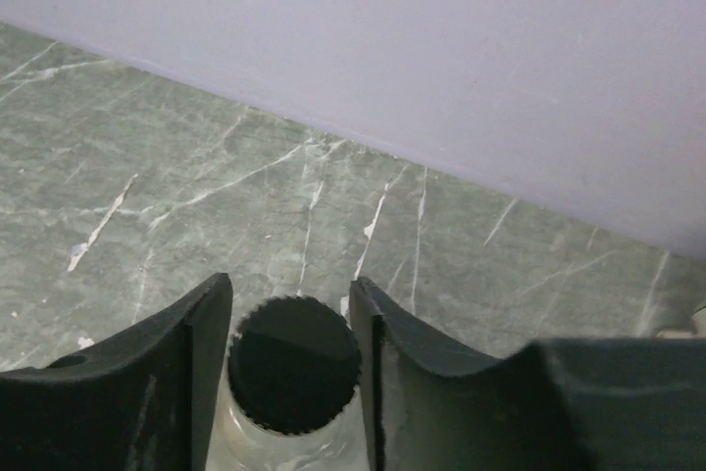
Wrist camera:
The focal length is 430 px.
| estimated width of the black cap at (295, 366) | 0.03 metres |
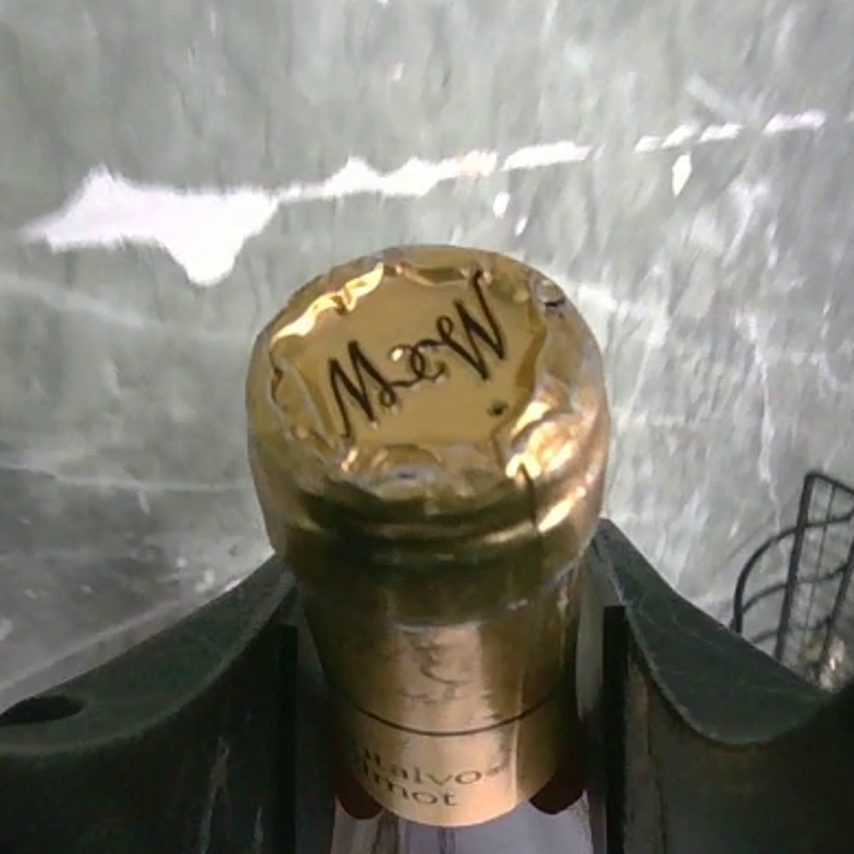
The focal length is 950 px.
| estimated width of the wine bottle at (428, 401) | 0.03 metres |
